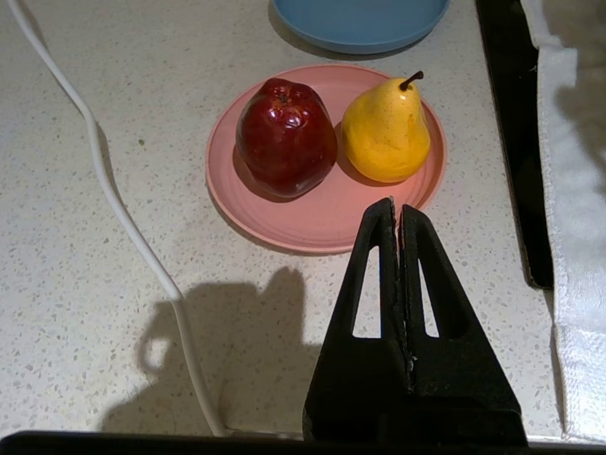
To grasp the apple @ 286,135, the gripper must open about 7.2 centimeters.
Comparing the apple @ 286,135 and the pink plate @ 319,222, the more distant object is the pink plate.
